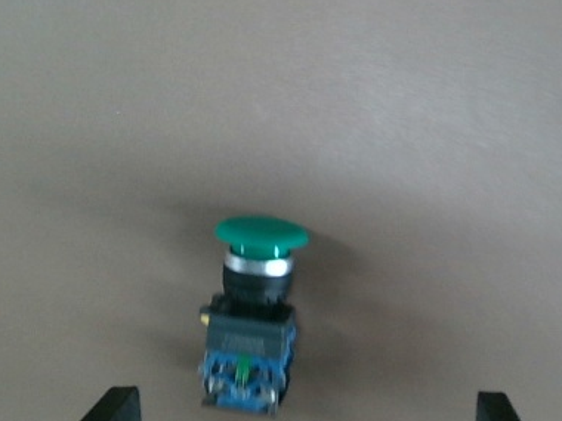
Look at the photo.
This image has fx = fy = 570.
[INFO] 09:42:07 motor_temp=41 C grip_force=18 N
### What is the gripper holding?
Nothing.

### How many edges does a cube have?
Twelve.

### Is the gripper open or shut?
Open.

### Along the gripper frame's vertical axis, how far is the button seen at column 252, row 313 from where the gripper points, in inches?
Up: 0.1 inches.

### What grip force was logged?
The logged grip force was 18 N.

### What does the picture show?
A green mushroom-head push button with a black and blue switch body lies on a plain grey-brown surface, with two dark gripper tips at the bottom edge.

